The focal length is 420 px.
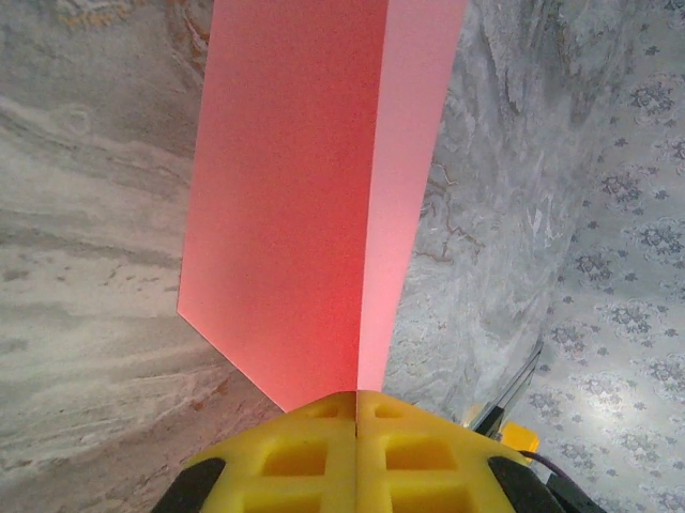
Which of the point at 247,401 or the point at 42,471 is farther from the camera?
the point at 247,401

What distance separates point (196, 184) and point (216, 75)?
0.066 feet

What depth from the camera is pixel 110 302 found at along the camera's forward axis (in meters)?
0.08

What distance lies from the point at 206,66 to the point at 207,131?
1.3cm

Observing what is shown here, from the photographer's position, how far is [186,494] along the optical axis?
0.181ft

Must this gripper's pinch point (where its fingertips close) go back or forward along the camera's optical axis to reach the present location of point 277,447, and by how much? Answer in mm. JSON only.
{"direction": "back", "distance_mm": 23}

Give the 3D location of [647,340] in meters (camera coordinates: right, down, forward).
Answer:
(0.403, 0.112, 0.559)

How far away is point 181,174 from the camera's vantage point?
0.269 feet

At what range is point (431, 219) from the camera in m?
0.18

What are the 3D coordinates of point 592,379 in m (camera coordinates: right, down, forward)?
(0.357, 0.179, 0.606)

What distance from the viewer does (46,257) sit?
2.66 inches

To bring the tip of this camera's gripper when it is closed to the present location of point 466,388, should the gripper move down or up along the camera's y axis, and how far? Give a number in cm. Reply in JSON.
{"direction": "down", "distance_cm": 6.9}

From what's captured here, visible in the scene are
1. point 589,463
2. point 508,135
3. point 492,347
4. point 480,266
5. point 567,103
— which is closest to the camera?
point 508,135

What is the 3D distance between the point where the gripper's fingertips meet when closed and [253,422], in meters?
0.05

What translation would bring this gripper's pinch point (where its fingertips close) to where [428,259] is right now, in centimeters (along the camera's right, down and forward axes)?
(3.6, -3.4, 9.9)

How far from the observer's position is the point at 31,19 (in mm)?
57

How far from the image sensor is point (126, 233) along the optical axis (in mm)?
77

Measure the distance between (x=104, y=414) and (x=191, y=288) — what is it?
0.03m

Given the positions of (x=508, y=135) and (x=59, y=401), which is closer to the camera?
(x=59, y=401)

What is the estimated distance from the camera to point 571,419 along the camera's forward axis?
24.64 inches

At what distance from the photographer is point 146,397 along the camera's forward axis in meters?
0.09

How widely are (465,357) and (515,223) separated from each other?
101 millimetres

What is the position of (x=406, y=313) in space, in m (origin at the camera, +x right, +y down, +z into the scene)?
(0.026, 0.026, 0.191)

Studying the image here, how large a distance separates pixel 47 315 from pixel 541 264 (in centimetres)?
42.6

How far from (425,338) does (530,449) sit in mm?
426

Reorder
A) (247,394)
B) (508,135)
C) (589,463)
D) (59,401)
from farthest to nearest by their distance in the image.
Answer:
(589,463) > (508,135) > (247,394) > (59,401)
